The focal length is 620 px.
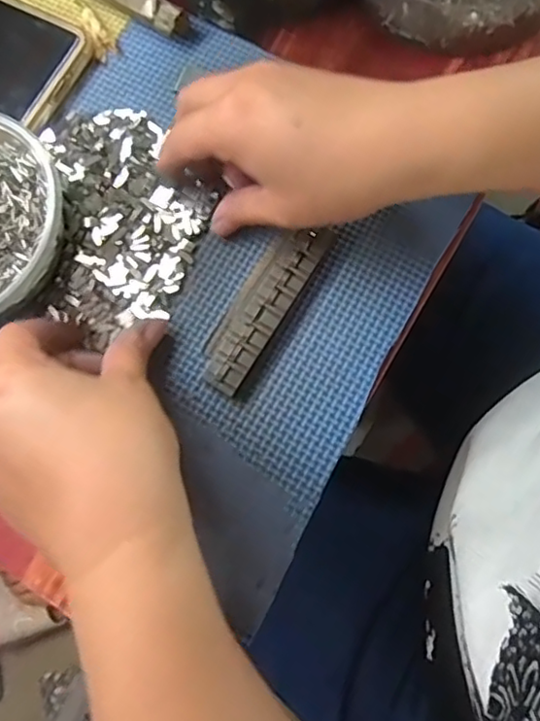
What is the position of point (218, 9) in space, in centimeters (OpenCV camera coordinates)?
(-2.9, -20.3, 34.1)

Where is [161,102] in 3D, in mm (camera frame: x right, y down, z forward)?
(-62, -151, 351)

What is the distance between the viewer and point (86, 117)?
352 mm

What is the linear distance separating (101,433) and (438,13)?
29.2cm

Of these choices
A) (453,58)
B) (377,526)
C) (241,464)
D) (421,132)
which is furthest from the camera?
(377,526)

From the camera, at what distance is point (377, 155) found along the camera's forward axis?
24.7 centimetres

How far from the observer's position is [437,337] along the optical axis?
48.0cm

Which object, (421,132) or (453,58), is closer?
(421,132)

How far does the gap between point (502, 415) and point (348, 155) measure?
21.6 centimetres

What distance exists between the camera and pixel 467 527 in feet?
1.062

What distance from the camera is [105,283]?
1.063 ft

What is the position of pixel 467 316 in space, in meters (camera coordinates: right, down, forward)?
(0.154, -0.036, 0.465)

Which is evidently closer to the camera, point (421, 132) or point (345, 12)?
point (421, 132)

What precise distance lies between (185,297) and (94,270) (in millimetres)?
48

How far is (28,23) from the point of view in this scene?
35.8 cm

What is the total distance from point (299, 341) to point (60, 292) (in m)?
0.126

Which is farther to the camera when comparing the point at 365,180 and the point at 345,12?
the point at 345,12

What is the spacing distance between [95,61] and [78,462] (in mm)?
249

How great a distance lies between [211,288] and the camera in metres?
0.329

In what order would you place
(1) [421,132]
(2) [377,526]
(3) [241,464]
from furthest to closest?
(2) [377,526] > (3) [241,464] > (1) [421,132]

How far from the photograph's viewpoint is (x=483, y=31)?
12.84 inches

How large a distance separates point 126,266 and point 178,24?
0.490ft

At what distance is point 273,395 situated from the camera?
312 mm
